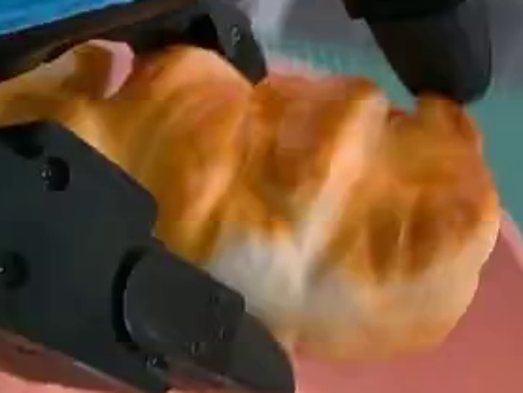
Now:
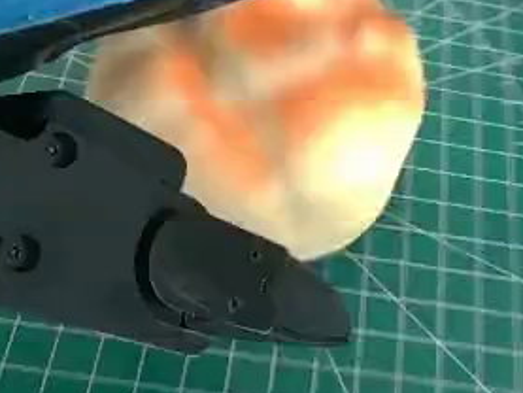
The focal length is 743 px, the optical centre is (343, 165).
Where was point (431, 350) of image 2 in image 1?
out of view
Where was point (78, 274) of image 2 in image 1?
on the gripper
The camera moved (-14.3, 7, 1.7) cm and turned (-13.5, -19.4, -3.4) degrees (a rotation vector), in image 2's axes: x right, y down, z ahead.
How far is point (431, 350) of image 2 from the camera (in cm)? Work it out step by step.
Same point in image 1: out of view, so can't triangulate
Estimated depth ≈ 17.4 cm
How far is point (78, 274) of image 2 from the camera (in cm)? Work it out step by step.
Same point in image 1: it moves with the camera, so can't triangulate
Estimated depth ≈ 8.2 cm
